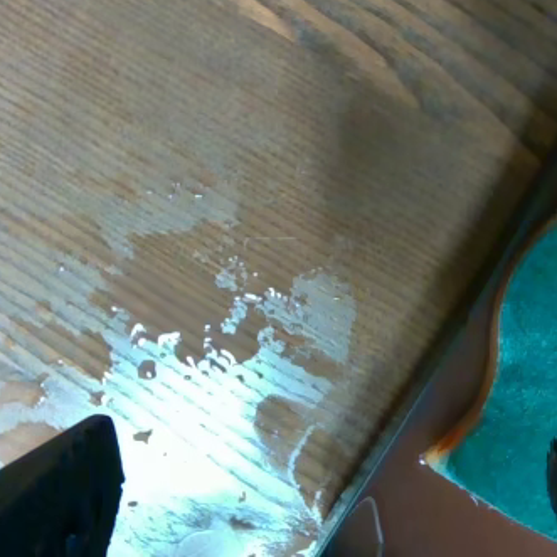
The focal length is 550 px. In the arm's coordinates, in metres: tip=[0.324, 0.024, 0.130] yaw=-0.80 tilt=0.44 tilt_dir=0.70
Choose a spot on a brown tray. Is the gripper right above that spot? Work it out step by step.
Brown tray: pixel (332, 515)
Where the gripper would land: (322, 326)
Error right in the image ≈ 0.005 m
Error up in the image ≈ -0.085 m
Image right, in the arm's axes = (cos(yaw), sin(yaw)) = (cos(-0.80), sin(-0.80)) = (0.697, -0.717)
Image up, in the arm's axes = (-sin(yaw), cos(yaw)) = (0.717, 0.697)
Move = error right * image right + error up * image up = 0.005 * (0.697, -0.717) + (-0.085) * (0.717, 0.697) = (-0.057, -0.063) m
New position = tip + move = (0.324, 0.024) + (-0.057, -0.063) = (0.267, -0.039) m
Distance to move = sqrt((-0.057)^2 + (-0.063)^2) = 0.085 m
Lined up (within 0.02 m)? 0.085 >= 0.02, so no
